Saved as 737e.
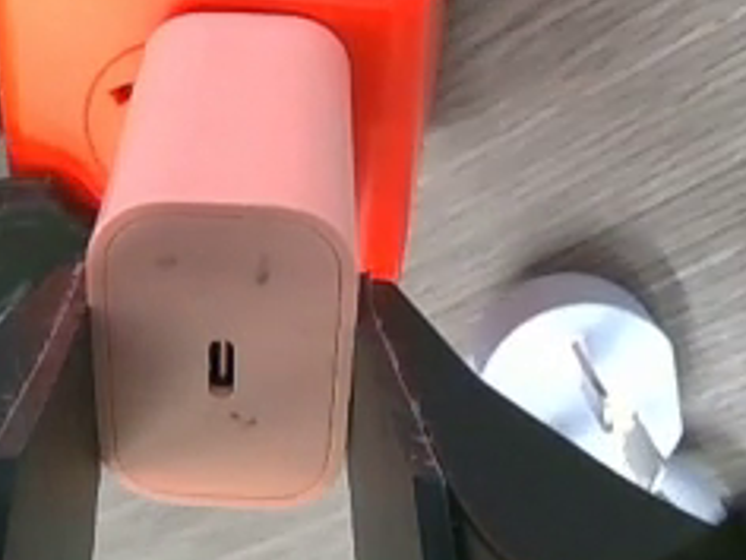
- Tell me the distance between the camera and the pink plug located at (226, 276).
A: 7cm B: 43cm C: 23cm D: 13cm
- D: 13cm
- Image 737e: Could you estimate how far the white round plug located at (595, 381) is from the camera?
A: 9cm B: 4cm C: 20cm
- C: 20cm
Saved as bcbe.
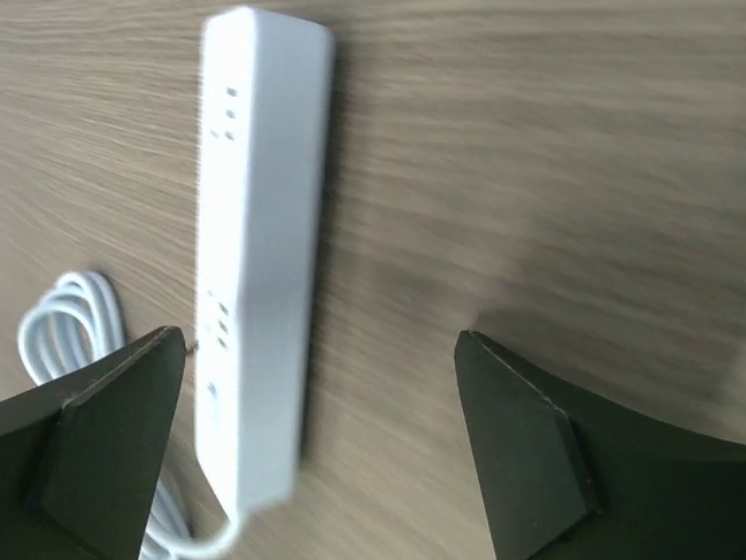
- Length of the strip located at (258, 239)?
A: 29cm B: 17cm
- B: 17cm
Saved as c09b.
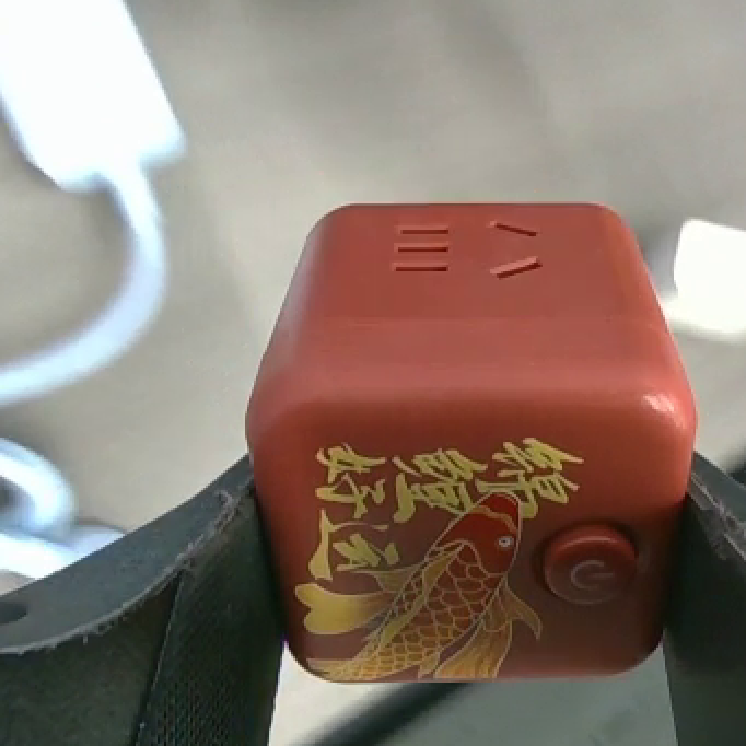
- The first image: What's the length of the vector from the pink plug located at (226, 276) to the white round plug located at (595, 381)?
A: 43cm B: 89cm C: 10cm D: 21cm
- C: 10cm
